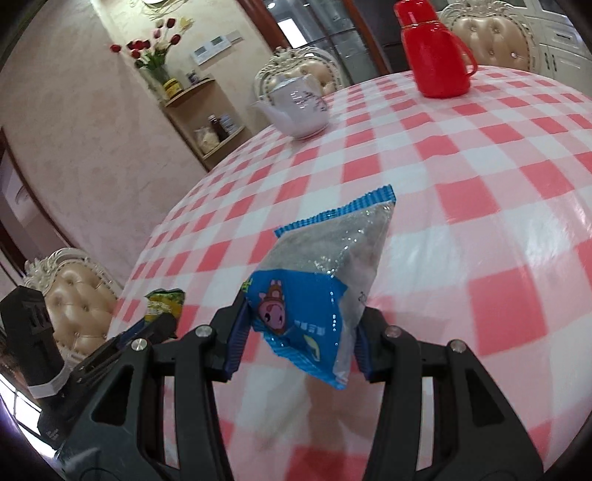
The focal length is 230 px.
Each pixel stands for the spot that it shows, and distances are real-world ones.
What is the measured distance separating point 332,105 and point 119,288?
1.144m

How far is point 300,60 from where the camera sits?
3.524 ft

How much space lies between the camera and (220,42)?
953 millimetres

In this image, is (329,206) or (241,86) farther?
(241,86)

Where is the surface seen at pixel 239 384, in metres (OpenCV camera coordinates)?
(-0.048, 0.124, 0.150)

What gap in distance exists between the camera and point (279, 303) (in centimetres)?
9.5

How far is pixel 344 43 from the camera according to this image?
1.257 m

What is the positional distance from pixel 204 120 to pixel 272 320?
1325 mm

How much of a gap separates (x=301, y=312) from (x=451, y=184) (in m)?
0.199

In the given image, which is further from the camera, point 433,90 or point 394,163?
point 433,90

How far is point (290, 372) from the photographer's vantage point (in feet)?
0.467

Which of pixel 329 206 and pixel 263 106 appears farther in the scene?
pixel 263 106

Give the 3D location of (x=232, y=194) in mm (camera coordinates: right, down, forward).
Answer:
(-141, -80, 471)

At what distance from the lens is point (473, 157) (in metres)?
0.195

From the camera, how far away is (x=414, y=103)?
14.87 inches

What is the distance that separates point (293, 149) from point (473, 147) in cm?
36.8

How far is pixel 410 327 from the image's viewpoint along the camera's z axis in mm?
125

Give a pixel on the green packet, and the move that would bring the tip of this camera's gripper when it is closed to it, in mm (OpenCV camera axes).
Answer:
[165,302], offset (-127, 30, 51)
